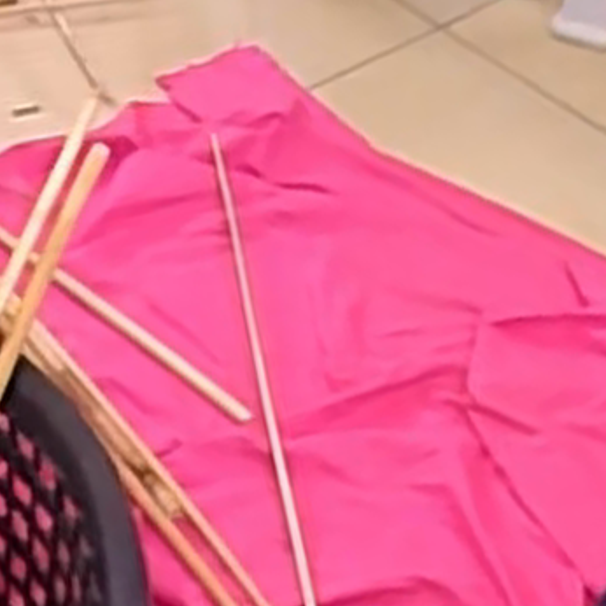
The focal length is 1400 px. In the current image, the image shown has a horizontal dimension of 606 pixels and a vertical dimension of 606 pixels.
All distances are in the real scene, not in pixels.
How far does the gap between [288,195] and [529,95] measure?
27.2cm

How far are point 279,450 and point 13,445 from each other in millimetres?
259

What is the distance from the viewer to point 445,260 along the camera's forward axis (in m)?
1.084

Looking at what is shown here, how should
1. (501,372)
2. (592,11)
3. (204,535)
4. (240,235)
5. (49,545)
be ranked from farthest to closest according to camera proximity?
(592,11) > (240,235) > (501,372) > (204,535) > (49,545)

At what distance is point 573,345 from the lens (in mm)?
1008

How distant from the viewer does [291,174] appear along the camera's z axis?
1167 mm

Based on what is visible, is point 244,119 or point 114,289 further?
point 244,119

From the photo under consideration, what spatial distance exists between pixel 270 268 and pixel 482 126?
291 millimetres

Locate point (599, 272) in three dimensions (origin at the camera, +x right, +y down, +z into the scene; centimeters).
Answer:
(22.6, -2.3, 105.4)

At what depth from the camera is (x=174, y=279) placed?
43.21 inches

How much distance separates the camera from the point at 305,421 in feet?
3.216

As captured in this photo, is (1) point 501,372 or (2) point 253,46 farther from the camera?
(2) point 253,46

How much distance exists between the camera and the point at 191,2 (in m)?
1.392

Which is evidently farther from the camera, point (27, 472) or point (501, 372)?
point (501, 372)

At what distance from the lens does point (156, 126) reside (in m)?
1.217

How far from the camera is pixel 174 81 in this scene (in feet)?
4.164

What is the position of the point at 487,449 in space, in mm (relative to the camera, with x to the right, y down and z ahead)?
(125, 99, 949)

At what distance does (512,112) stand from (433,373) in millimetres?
357

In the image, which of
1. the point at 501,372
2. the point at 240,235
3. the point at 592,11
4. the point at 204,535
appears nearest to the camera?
the point at 204,535

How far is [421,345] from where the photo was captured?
103.1cm

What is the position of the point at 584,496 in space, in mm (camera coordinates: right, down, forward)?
(185, 127, 923)

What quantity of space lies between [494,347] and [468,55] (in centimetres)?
38.6

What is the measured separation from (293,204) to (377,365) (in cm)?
19.8
